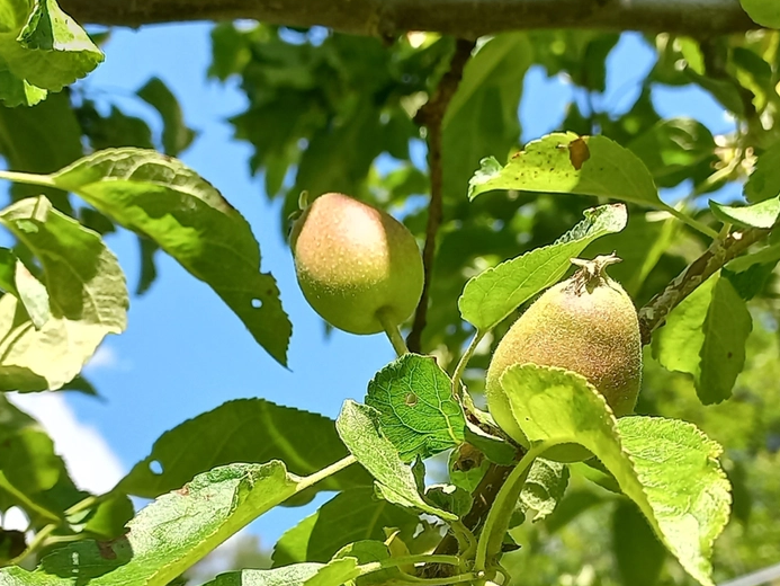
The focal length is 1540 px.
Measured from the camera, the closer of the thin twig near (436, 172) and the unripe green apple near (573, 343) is the unripe green apple.
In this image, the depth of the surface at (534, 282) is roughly 0.322 meters.
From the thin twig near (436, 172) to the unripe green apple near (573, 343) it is 0.181 meters.
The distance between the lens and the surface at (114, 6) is 0.489 meters.
